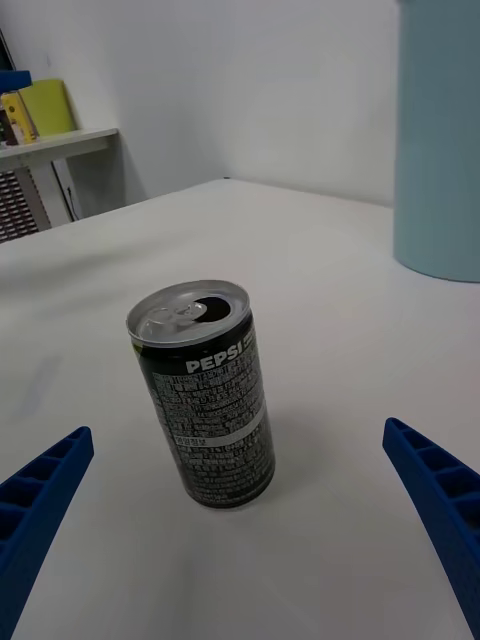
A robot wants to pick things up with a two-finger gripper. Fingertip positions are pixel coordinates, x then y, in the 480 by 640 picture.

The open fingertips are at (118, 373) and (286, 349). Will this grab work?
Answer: Yes

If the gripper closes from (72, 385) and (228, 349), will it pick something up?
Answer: No

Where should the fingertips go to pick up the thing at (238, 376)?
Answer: [[119, 386], [278, 346]]

